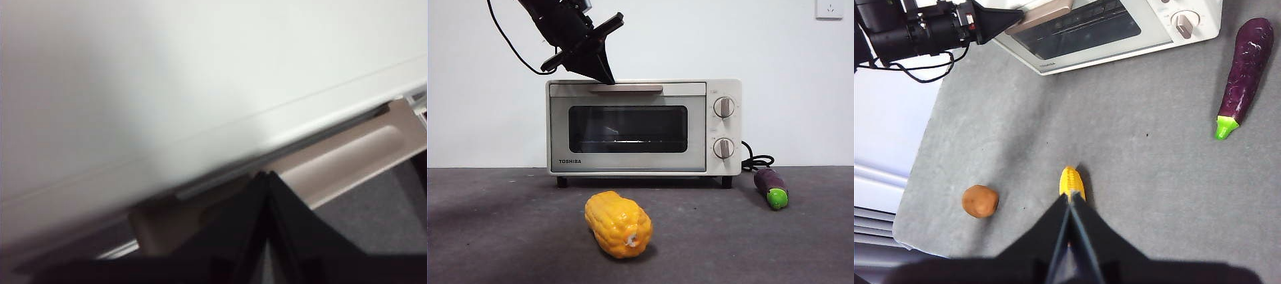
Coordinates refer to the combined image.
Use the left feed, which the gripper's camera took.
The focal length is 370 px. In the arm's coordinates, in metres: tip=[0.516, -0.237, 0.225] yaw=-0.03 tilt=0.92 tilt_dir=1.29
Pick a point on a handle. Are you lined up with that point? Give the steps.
Handle: pixel (349, 157)
Spot straight below the gripper: (269, 198)
Offset right in the image ≈ 0.039 m
Offset up in the image ≈ 0.023 m
Image right, in the arm's axes = (cos(yaw), sin(yaw)) = (cos(-0.03), sin(-0.03)) = (1.000, -0.030)
Image up, in the arm's axes = (-sin(yaw), cos(yaw)) = (0.030, 1.000)
Move = offset right · image right + offset up · image up = 0.039 · (1.000, -0.030) + 0.023 · (0.030, 1.000) = (0.040, 0.022) m
New position = tip + move = (0.516, -0.237) + (0.040, 0.022) = (0.556, -0.215) m
Length of the move = √(0.040² + 0.022²) = 0.046 m
Lined up (within 0.02 m)? 0.046 ≥ 0.02, so no
